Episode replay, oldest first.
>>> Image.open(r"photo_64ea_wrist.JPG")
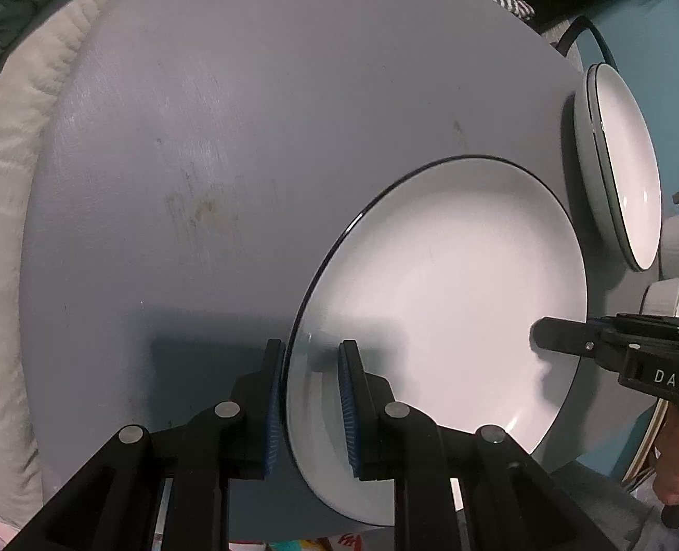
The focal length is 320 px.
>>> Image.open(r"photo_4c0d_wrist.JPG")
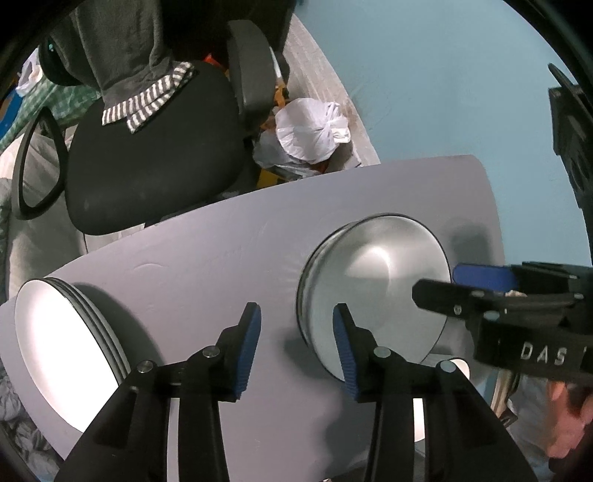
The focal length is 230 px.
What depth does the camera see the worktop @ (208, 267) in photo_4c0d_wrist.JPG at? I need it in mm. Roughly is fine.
Roughly 179 mm.
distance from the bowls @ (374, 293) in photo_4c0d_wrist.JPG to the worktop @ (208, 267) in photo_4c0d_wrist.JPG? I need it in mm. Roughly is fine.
Looks like 138 mm.
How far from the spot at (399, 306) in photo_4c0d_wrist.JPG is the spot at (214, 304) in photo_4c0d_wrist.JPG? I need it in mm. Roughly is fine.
That's roughly 151 mm.
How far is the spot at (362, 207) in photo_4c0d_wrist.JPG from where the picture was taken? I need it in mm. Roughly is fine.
205 mm or so.
